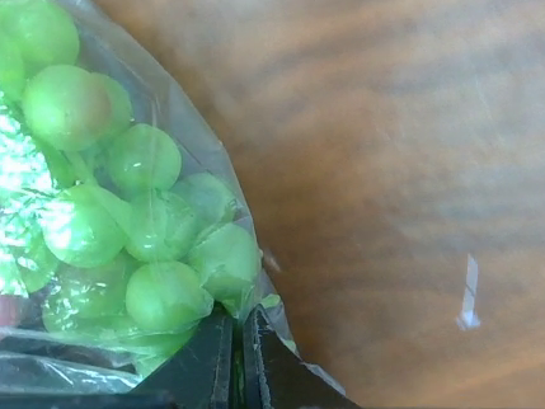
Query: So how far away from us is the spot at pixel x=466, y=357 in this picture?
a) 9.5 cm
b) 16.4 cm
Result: b
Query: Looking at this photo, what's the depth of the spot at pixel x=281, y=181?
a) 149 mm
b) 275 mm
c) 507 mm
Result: a
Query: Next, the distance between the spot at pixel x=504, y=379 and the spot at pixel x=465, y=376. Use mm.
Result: 13 mm
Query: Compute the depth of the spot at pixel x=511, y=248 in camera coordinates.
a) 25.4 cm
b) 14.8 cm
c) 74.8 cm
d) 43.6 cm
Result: b
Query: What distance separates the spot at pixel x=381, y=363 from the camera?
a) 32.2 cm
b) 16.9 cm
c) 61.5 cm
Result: b
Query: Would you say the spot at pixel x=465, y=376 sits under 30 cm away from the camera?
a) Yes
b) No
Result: a
